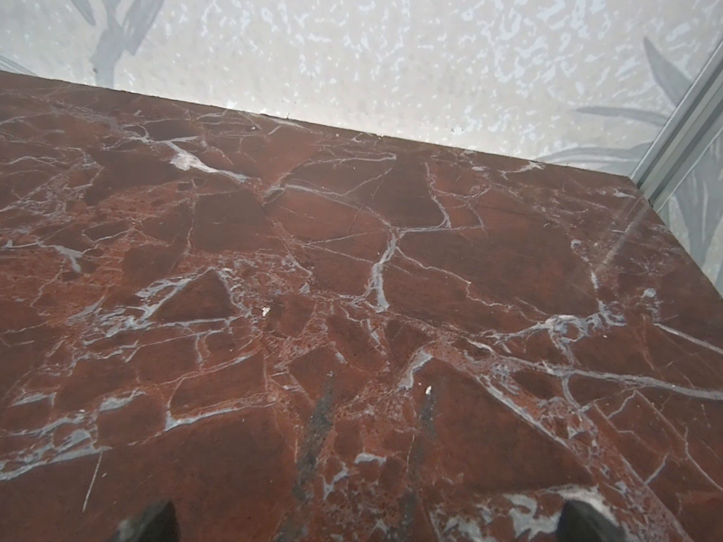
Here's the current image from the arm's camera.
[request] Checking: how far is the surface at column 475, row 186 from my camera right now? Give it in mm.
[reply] Estimated at 365 mm.
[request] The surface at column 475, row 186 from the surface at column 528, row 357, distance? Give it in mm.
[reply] It's about 180 mm.
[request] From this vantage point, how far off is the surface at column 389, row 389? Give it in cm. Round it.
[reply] Around 20 cm.
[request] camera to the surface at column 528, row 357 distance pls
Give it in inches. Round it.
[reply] Estimated at 9 in.
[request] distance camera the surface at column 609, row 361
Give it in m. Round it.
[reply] It's roughly 0.24 m from the lens.
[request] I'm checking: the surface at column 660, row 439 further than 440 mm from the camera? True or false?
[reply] False
